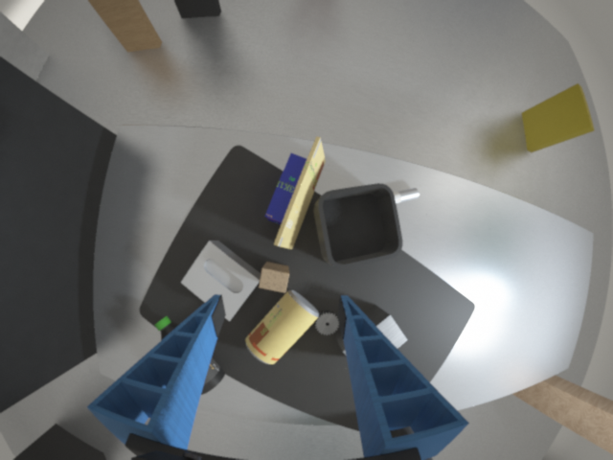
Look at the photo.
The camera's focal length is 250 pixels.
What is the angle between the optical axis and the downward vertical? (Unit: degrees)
5
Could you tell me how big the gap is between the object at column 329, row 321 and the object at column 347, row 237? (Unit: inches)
3.3
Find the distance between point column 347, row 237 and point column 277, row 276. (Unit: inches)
6.4
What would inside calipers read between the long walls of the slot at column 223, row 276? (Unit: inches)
1.0
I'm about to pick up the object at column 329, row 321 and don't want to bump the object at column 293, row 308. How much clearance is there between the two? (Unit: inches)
0.4
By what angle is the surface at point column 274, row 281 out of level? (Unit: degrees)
0
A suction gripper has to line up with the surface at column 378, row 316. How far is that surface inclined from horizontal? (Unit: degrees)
89
